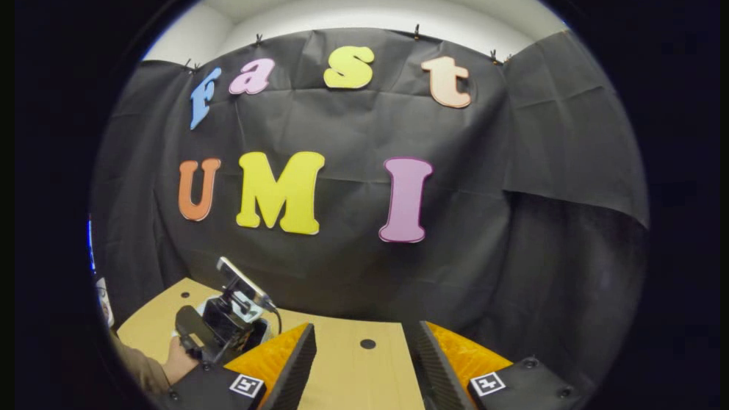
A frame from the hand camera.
Input: Next: point (394,386) or point (436,156), which is closer to the camera?
Output: Point (394,386).
Input: Estimate depth: point (198,292). No need to be exact.
Output: Roughly 85 cm.
Input: What is the distance between the camera and point (250,192)? No need to be exact.
Output: Roughly 83 cm.
Input: How far is point (276,282) located from point (469,293)? No need to be exact.
Output: Roughly 78 cm.
Input: Please tell me the depth of point (469,293) as seen from the camera. No need to be exact.
Output: Roughly 86 cm.
Input: How far away does point (276,282) sit from the point where this was shot? No need to be exact.
Output: Roughly 85 cm.
